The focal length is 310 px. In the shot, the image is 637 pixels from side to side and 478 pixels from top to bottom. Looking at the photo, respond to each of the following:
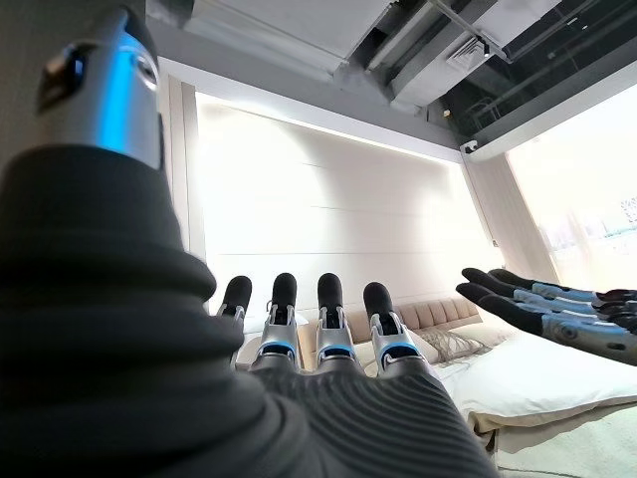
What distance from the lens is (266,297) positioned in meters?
1.995
